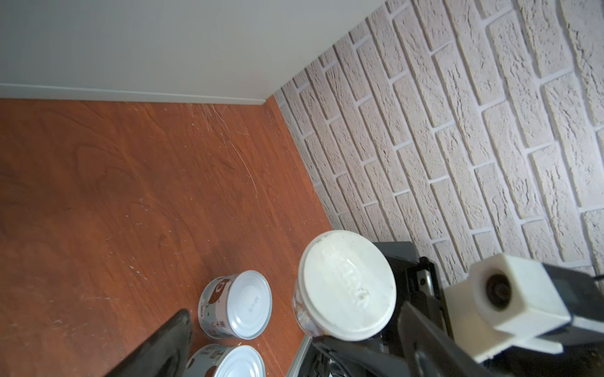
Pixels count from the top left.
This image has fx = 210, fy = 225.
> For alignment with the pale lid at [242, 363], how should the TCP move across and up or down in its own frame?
2.3 inches left; 7.0 inches down.
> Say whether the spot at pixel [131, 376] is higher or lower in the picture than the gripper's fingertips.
Lower.
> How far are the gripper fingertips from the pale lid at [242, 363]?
7.9 inches.
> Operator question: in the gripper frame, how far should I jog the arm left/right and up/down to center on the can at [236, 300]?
2.8 inches left; 5.3 inches down.
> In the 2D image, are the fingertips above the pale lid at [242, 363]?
Yes.
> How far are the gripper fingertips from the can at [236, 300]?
7.5 inches.
